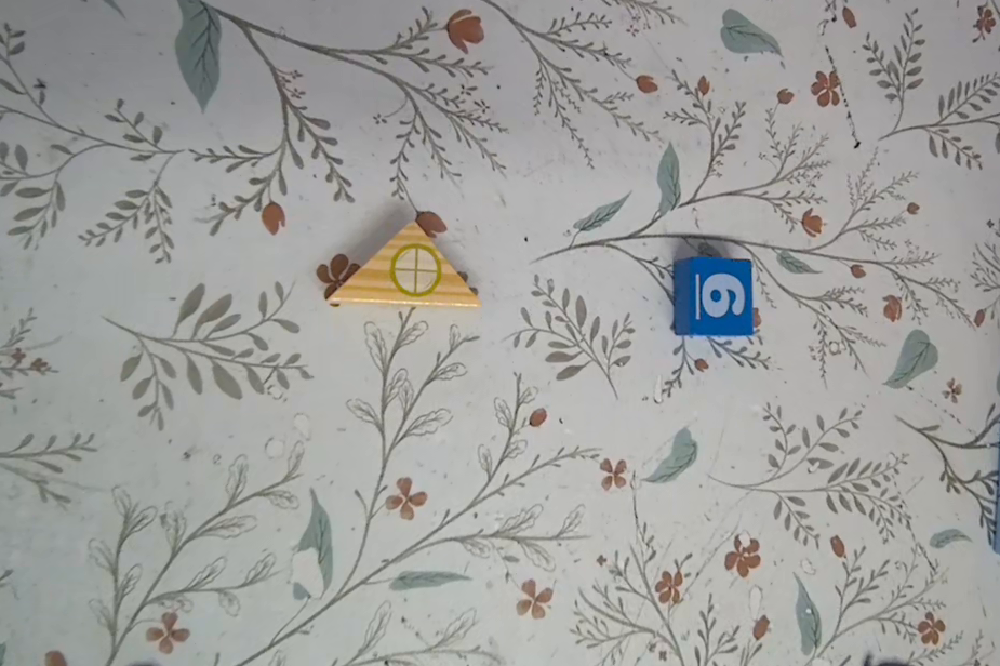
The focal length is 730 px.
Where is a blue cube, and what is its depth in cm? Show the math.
Position in the image: (711, 282)
Edges: (674, 297), (755, 297)
Size in pixels = 755 - 674 = 81 px
True size: about 3.5 cm
Distance from the camera = focal length * true size / size in pixels = 730 * 3.5 / 81 = 31.5 cm
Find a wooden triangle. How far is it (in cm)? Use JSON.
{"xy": [409, 278], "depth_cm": 26.3}
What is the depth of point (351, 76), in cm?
27.7
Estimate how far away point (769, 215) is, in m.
0.327
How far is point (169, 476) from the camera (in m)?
0.249
